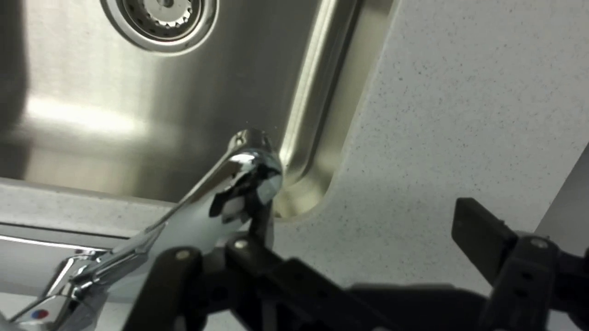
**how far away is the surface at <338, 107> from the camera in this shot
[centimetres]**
roughly 36.8 cm

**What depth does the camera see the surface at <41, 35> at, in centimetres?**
roughly 35.2 cm

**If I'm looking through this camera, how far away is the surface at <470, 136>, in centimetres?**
roughly 31.5 cm

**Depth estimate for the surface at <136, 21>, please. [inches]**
roughly 14.5 in

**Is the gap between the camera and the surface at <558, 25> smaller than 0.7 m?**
yes

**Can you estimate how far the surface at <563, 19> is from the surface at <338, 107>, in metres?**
roughly 0.206 m

